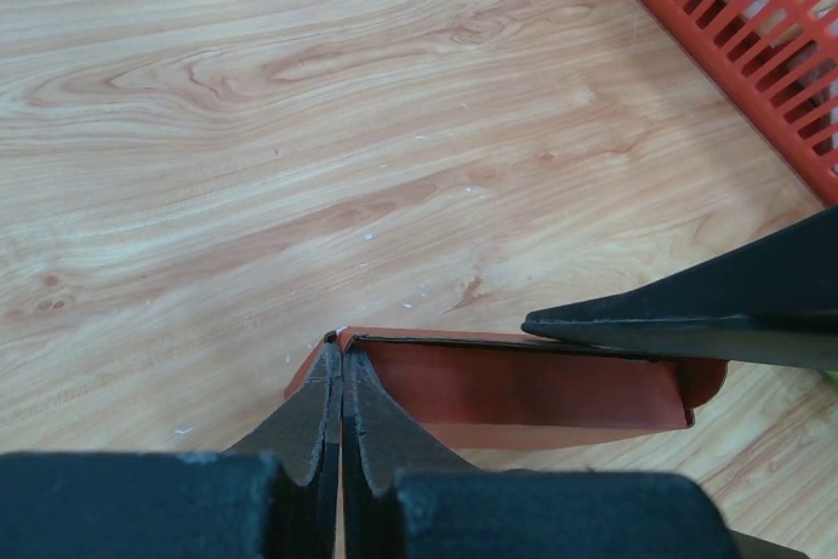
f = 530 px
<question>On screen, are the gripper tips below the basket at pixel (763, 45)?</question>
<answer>Yes.</answer>
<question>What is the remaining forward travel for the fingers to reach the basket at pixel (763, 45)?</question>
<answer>26.6 centimeters along the approach axis.</answer>
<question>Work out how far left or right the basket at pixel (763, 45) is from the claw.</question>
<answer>27.7 centimeters to the right, more or less.</answer>
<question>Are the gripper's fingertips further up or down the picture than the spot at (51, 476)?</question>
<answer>The gripper's fingertips are further up in the picture.</answer>
